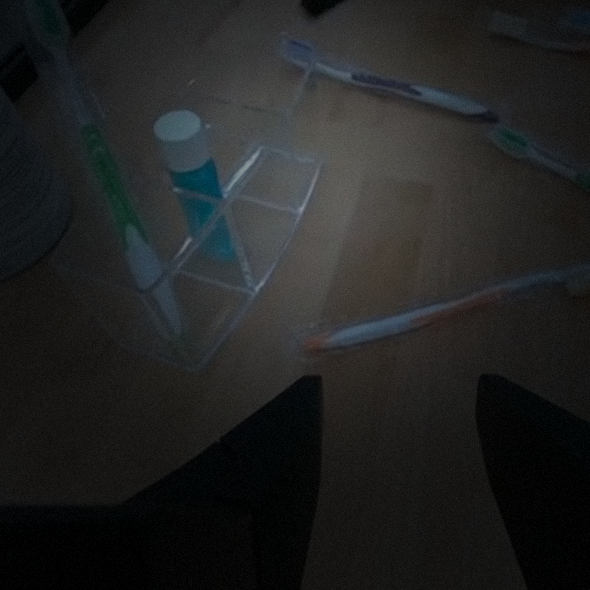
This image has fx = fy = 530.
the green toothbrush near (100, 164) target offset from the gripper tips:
left 12.7cm, up 3.1cm, forward 15.8cm
